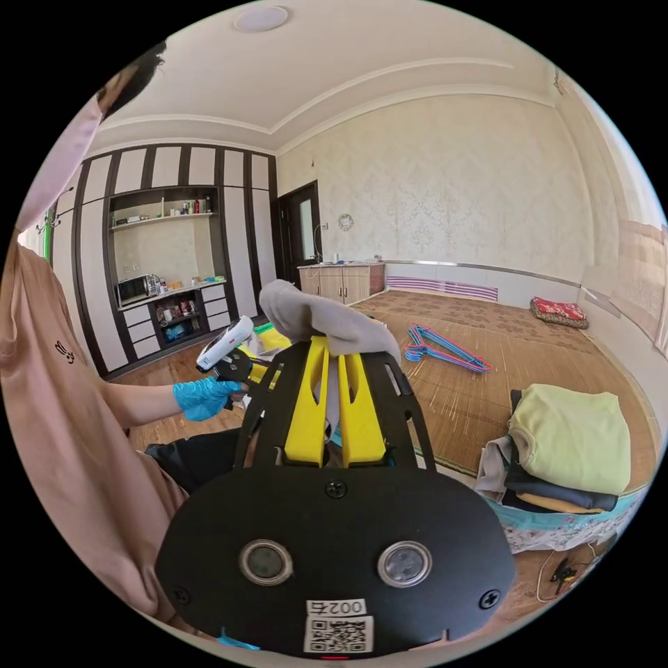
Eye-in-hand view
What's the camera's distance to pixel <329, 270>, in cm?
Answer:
251.7 cm
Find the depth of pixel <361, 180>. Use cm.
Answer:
220.1 cm
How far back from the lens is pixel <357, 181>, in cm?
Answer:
224.1 cm
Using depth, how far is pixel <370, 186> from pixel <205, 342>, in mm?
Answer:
3375 mm
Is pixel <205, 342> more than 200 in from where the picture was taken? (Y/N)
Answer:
N
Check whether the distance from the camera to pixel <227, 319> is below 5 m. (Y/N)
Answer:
Y
